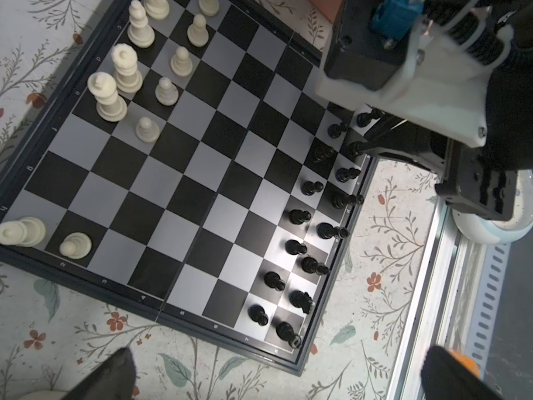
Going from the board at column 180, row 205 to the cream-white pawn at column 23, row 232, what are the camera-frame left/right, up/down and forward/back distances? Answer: left: 72 mm, then down: 13 mm, then back: 53 mm
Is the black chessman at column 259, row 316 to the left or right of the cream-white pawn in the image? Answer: right
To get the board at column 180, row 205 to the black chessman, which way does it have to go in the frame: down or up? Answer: down
